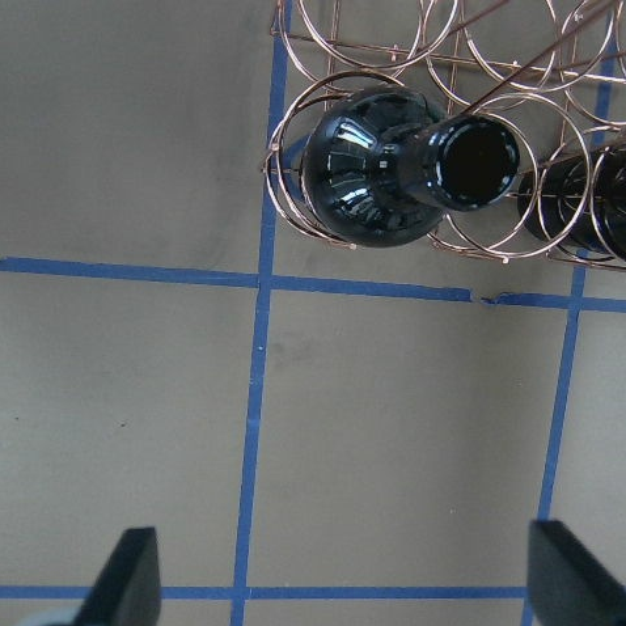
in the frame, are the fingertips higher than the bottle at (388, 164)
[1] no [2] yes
[1]
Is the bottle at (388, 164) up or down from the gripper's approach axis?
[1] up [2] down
[1]
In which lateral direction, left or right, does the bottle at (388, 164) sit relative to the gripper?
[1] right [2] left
[1]
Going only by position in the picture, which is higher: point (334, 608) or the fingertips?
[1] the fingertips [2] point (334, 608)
[1]
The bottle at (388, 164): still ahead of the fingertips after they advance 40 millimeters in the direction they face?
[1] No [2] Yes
[2]
